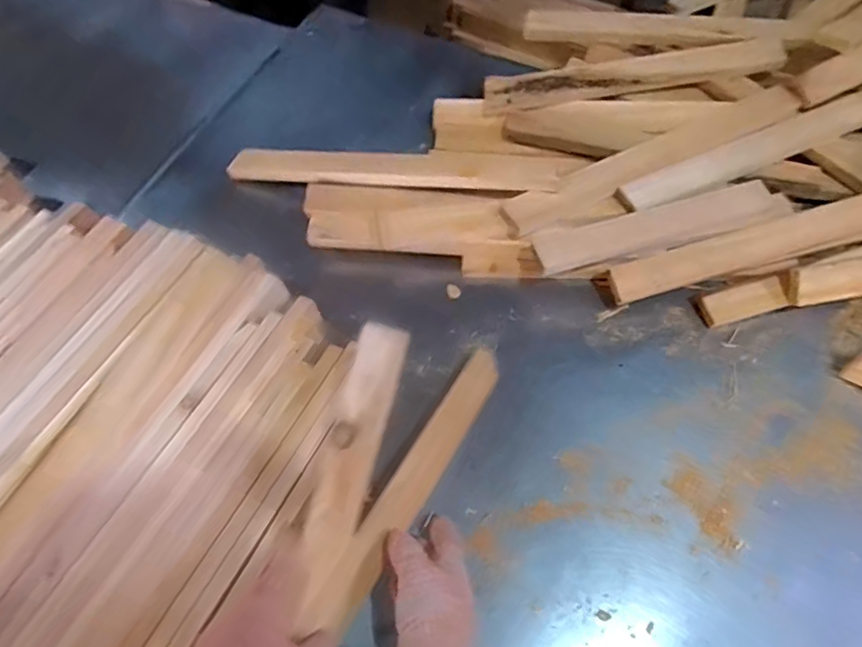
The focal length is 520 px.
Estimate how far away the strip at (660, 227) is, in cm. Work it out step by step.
Edges: (536, 258), (781, 197)
Actual span ≈ 34.6 cm
Span in the image = √((781 - 536)² + (258 - 197)²) = 252 px
Depth = focal length × actual span / span in the image = 520 × 34.6 / 252 = 71.4 cm
